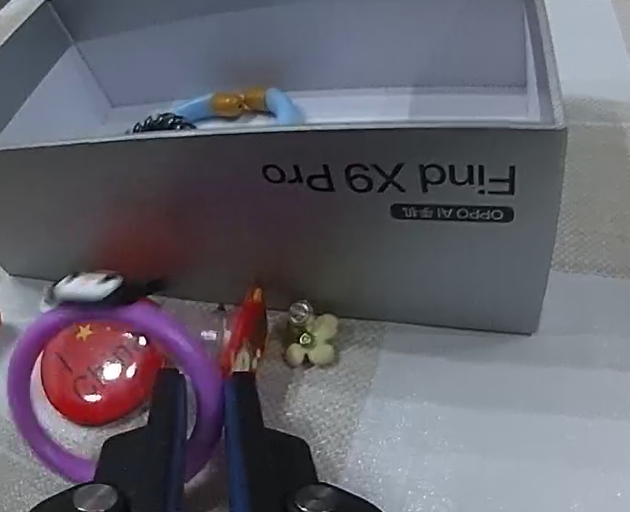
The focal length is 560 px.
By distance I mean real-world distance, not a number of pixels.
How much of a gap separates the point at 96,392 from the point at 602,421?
0.420ft

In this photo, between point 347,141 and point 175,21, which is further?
point 175,21

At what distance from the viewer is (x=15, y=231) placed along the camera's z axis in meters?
0.156

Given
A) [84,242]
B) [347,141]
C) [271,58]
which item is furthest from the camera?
[271,58]

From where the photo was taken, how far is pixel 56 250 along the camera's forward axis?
0.158 m

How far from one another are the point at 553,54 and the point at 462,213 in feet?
0.114

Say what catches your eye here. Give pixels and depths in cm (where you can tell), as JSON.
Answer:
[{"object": "small flower charm", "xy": [314, 338], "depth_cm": 13.7}, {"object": "red China badge", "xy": [100, 370], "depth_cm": 14.3}, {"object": "grey box", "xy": [282, 193], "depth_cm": 11.0}, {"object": "purple bracelet", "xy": [45, 429]}, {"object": "blue bracelet", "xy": [237, 105]}, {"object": "red ornament", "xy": [247, 334], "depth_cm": 13.3}]

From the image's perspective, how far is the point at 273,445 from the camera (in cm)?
9.5

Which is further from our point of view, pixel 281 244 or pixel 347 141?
pixel 281 244

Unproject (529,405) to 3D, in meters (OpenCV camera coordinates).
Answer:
(0.051, 0.034, 0.120)

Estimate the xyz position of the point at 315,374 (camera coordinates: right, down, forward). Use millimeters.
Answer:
(1, 29, 138)

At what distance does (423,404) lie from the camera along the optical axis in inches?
5.01

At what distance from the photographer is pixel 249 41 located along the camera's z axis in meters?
0.193

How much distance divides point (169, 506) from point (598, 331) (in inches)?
4.18

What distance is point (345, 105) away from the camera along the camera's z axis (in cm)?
19.5

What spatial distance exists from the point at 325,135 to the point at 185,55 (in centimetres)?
13.4

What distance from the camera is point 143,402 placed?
0.463ft

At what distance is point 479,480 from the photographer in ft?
0.369
